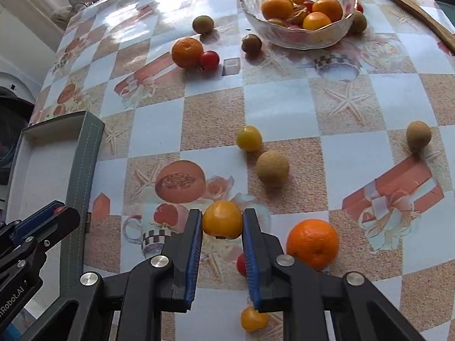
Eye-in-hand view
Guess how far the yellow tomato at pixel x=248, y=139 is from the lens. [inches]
That's 7.5in.
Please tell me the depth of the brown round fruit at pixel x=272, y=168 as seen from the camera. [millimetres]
172mm from the camera.
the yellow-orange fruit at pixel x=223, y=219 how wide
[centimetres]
roughly 1.9cm
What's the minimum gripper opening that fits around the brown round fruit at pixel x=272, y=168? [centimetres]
roughly 2.9cm
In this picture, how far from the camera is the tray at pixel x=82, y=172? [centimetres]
23.8cm.
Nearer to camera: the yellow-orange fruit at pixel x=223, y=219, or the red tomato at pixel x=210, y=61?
The yellow-orange fruit is the nearer one.
